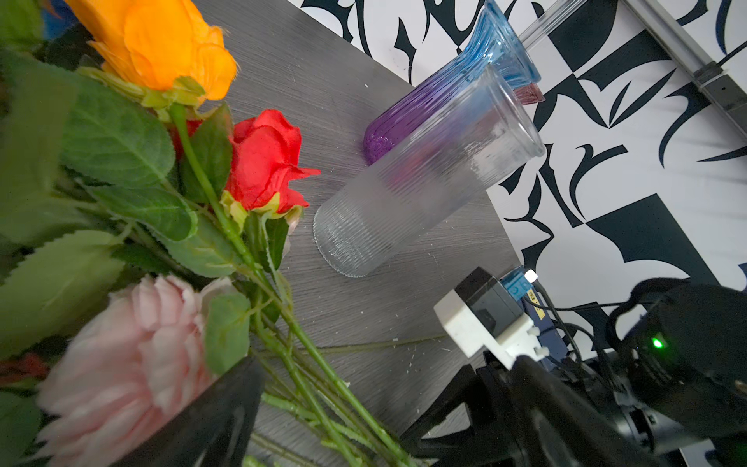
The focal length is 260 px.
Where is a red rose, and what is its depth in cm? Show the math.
Pixel: (265, 138)
Edges: (270, 201), (282, 115)
Size in the image = sqrt((282 - 270)**2 + (201 - 115)**2) = 87 px
Actual size ~ 4.5 cm
Depth = focal length * actual size / size in the image = 260 * 4.5 / 87 = 13.4 cm
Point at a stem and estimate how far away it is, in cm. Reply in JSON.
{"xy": [265, 443], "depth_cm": 16.8}
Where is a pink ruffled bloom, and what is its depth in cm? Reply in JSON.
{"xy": [130, 372], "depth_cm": 9.0}
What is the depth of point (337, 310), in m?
0.248
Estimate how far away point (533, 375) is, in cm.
7.7
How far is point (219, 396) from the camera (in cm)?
7.8
